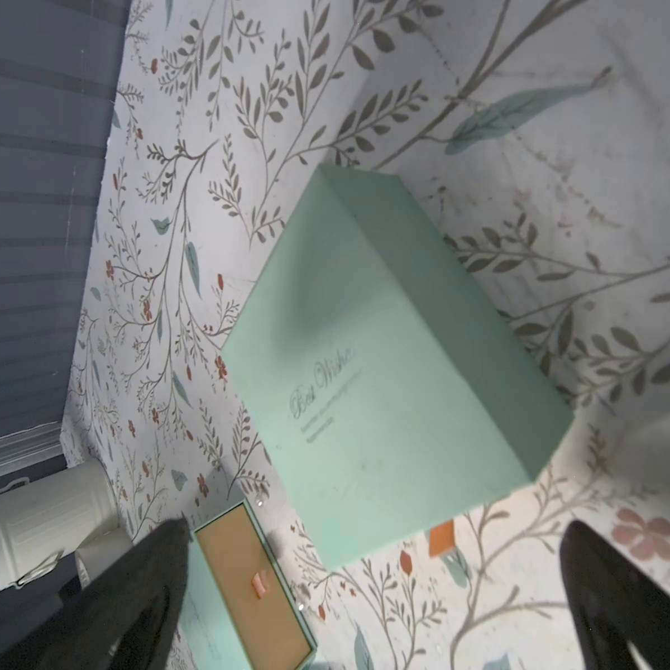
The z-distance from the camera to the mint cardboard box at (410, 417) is 3.9 inches.
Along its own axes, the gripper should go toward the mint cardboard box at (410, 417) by 0.3 inches to the right and 1.0 inches up.
